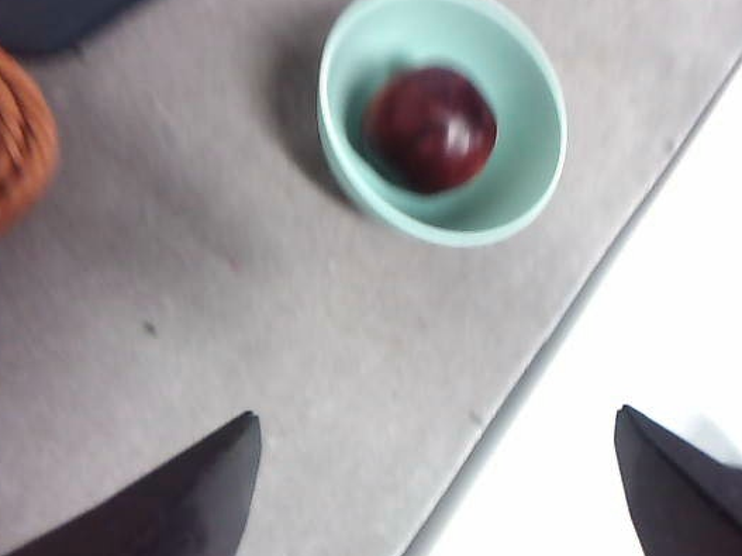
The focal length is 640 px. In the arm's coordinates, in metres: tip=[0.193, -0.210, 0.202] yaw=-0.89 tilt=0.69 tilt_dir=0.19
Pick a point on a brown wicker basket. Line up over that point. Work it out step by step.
Brown wicker basket: pixel (17, 131)
Spot straight below the gripper: (294, 428)
Error right in the picture ≈ -0.104 m
Error up in the picture ≈ 0.094 m
Picture right, in the arm's axes = (cos(yaw), sin(yaw)) = (cos(-0.89), sin(-0.89)) = (0.629, -0.777)
Picture up, in the arm's axes = (-sin(yaw), cos(yaw)) = (0.777, 0.629)
Move = error right · picture right + error up · picture up = -0.104 · (0.629, -0.777) + 0.094 · (0.777, 0.629) = (0.008, 0.140) m
New position = tip + move = (0.193, -0.210) + (0.008, 0.140) = (0.201, -0.070) m
Distance to move = √(0.008² + 0.140²) = 0.140 m
Lined up already (within 0.02 m)? 0.140 ≥ 0.02, so no
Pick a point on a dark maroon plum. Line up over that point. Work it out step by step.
Dark maroon plum: pixel (431, 127)
Spot straight below the gripper: (294, 428)
Error right in the picture ≈ 0.043 m
Error up in the picture ≈ 0.127 m
Picture right, in the arm's axes = (cos(yaw), sin(yaw)) = (cos(-0.89), sin(-0.89)) = (0.629, -0.777)
Picture up, in the arm's axes = (-sin(yaw), cos(yaw)) = (0.777, 0.629)
Move = error right · picture right + error up · picture up = 0.043 · (0.629, -0.777) + 0.127 · (0.777, 0.629) = (0.126, 0.046) m
New position = tip + move = (0.193, -0.210) + (0.126, 0.046) = (0.319, -0.164) m
Distance to move = √(0.126² + 0.046²) = 0.134 m
Lined up already (within 0.02 m)? 0.134 ≥ 0.02, so no
